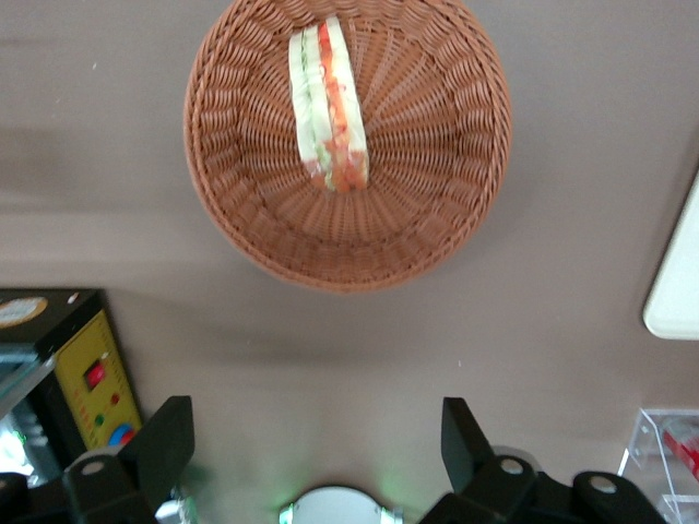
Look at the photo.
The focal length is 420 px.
distance the spot at (466, 340) to the basket at (229, 197) (millimetres):
330
line length the spot at (68, 212) to the spot at (135, 280) (millimetres):
104
camera depth of the basket at (229, 197) (millimetres):
425
range to the spot at (617, 213) (millimetres):
453
more distant of the spot at (682, 432) / the spot at (192, 433):
spot at (682, 432)
d(the spot at (682, 432), the spot at (331, 102)) (millimetres):
608
depth at the spot at (466, 340) (millimetres):
533
distance from camera to the spot at (135, 280) (millimetres):
514
